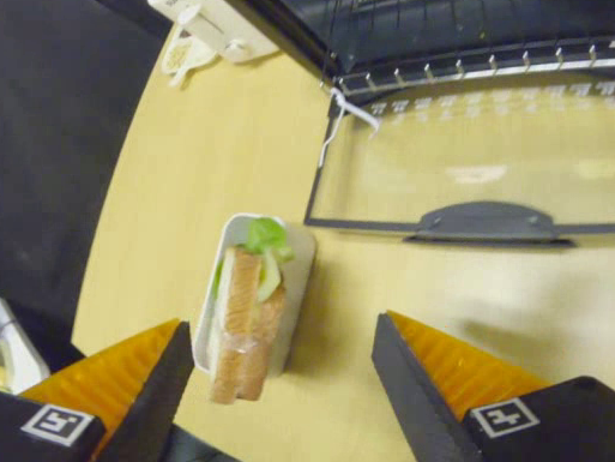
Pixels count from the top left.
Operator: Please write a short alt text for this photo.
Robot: Gripper above a sandwich in a white container next to an open oven door.
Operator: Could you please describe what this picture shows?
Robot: A gripper with two orange-lined fingers is poised above a light wooden table, where a sandwich with green leaves sits in a small white container beside what looks like a toaster oven with its glass door open.
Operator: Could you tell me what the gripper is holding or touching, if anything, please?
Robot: Nothing; its fingers are open and empty.
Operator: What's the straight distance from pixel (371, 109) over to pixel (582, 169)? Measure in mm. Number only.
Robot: 176
